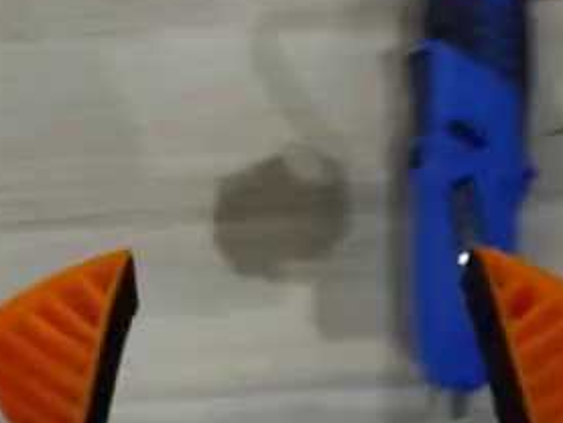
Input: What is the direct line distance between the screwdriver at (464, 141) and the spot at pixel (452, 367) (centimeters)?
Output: around 9.8 centimeters
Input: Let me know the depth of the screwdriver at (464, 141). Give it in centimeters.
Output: around 31.3 centimeters
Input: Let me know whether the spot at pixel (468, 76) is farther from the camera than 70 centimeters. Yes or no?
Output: no
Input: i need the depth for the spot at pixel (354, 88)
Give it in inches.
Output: around 13.8 inches
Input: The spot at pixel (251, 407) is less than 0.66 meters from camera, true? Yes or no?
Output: yes
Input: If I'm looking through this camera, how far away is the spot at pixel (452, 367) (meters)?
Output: around 0.323 meters
